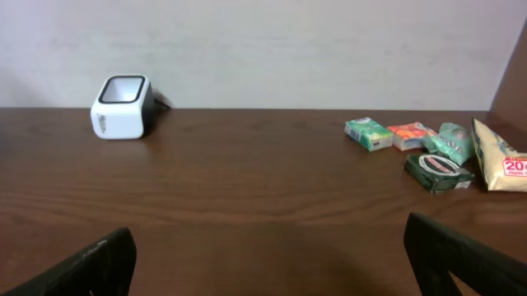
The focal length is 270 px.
Hey, how would you shift the orange packet at <409, 135> so it ends up where the green packet at <368, 134> is? Use the camera's left/right, up/down and forward/back.
Answer: 2.9 inches to the left / 0.0 inches up / 0.1 inches back
With respect to the image's vertical axis, is the dark box at <437, 172> displaced down or up from the white barcode scanner?
Answer: Down
Compared to the yellow bag at <502, 156>, is the green packet at <368, 134> more to the left or to the right in this photo?
Answer: Left
Direction in the image for moving the white barcode scanner to the yellow bag at <502, 156>? Answer up or down.
Answer: Down
Centring the dark box at <437, 172> horizontally in the frame: does it need to travel right or left?
Answer: Left
